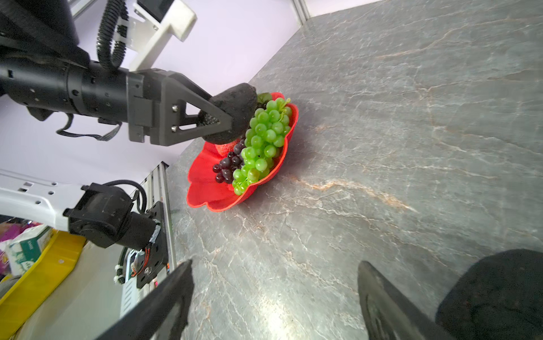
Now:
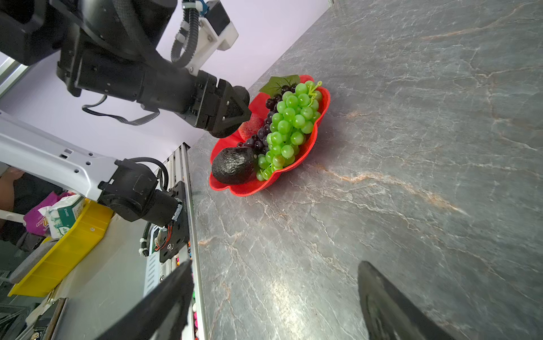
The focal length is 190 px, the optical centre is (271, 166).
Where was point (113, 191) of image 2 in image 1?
[80, 216]
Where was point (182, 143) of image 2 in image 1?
[161, 162]
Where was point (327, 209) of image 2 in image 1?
[300, 217]
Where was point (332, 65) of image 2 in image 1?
[302, 81]
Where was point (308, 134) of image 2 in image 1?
[280, 147]
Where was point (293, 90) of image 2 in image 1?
[265, 107]
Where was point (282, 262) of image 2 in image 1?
[260, 273]
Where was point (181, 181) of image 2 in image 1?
[160, 201]
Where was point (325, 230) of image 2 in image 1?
[299, 237]
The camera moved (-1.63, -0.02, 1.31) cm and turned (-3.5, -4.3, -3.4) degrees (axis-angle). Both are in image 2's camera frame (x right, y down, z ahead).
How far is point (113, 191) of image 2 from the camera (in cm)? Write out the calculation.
Match in image 1: (80, 216)
Lens distortion: small
Without the rotation = (80, 216) rotated by (3.5, 4.3, 3.4) degrees = (107, 191)
Shift in x = 107 − 113 = -6 px, too small to triangulate
Estimated depth ≈ 32.4 cm
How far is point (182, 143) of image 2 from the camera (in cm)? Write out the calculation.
Match in image 1: (161, 162)
Lens distortion: small
Without the rotation = (161, 162) rotated by (3.5, 4.3, 3.4) degrees = (180, 145)
Shift in x = 180 − 182 = -2 px, too small to triangulate
Estimated depth ≈ 69.4 cm
